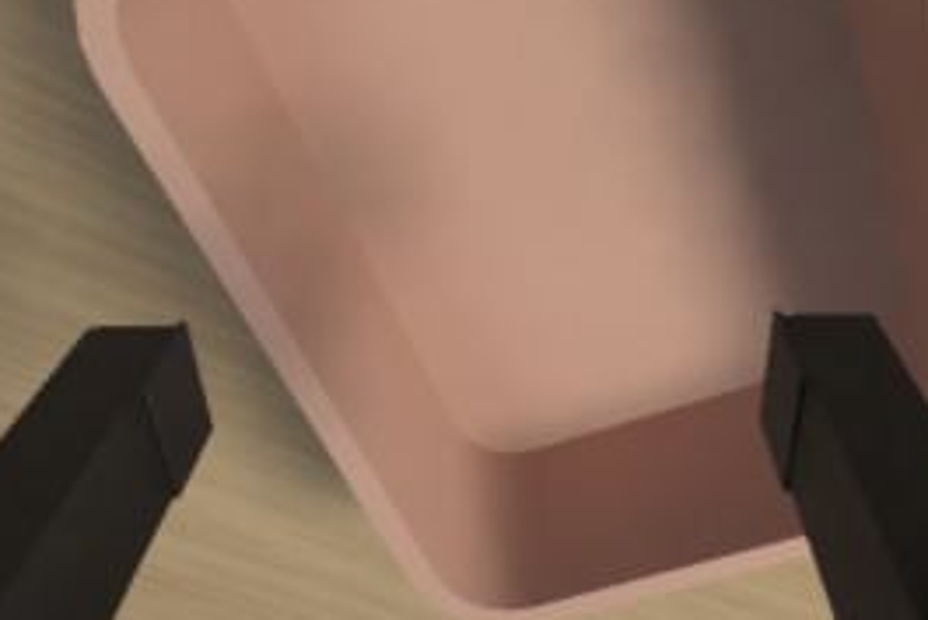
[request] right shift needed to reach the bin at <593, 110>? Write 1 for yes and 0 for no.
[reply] 1
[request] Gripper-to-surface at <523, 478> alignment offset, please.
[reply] Correction is 0.00 metres right and 0.12 metres down.
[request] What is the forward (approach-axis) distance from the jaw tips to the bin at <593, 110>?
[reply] 0.12 metres in the pointing direction.
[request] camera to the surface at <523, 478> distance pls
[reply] Close to 0.28 metres.
